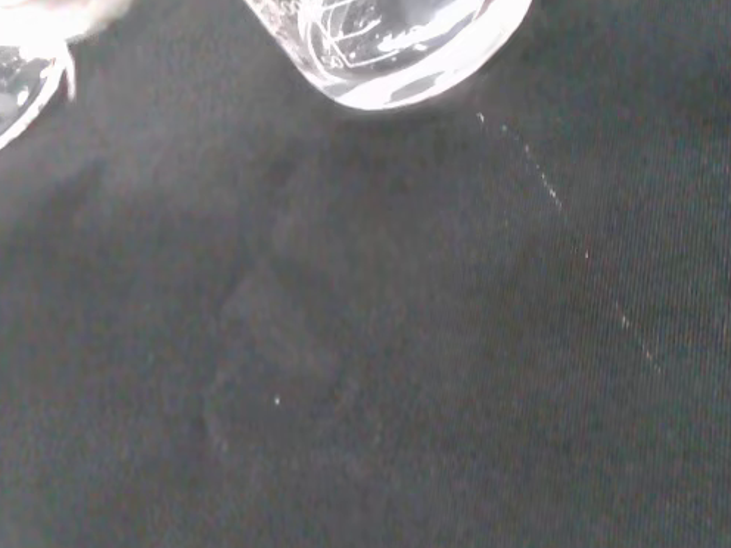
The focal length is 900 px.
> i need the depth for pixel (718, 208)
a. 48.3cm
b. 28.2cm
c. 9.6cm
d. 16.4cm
d
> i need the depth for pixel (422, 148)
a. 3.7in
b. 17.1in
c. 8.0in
c
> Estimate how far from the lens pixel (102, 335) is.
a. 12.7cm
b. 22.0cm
b
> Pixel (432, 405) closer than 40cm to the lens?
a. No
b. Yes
b
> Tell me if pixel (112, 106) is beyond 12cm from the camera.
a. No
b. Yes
b
